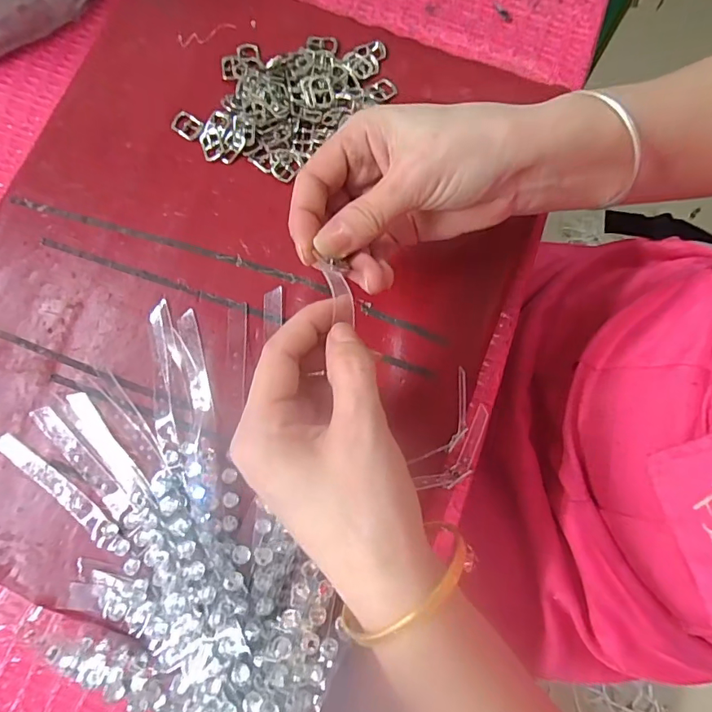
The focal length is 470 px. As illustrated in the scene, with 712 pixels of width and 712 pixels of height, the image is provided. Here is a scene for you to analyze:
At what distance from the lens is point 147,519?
24.4 cm

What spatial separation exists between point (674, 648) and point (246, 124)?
47.7cm

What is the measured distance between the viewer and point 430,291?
27.5 centimetres

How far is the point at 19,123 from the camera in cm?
32.5

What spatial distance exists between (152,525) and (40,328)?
0.134m

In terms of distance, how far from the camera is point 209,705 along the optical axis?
0.649ft

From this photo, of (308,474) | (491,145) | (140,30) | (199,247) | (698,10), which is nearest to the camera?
(308,474)

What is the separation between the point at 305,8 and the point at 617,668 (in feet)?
1.781

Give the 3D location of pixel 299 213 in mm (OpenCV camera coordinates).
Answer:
(-24, -61, 200)

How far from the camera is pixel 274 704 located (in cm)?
19.2

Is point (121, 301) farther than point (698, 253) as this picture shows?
No

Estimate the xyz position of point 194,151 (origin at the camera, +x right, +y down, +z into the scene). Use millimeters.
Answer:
(-102, -129, 296)

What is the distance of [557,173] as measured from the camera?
0.209 meters

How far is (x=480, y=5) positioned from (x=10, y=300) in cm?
37.1

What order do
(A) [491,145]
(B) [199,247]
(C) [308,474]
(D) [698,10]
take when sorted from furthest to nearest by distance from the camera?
(D) [698,10], (B) [199,247], (A) [491,145], (C) [308,474]

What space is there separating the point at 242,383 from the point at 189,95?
193 mm

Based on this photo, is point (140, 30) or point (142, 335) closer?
point (142, 335)

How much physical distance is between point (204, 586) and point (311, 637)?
5.6 centimetres

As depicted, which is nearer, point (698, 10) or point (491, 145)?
point (491, 145)

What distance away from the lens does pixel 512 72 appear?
12.34 inches

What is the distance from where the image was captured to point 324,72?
0.969 feet

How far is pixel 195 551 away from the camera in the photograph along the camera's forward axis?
0.230 meters

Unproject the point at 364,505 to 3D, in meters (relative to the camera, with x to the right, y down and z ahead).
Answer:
(0.003, 0.048, 0.152)
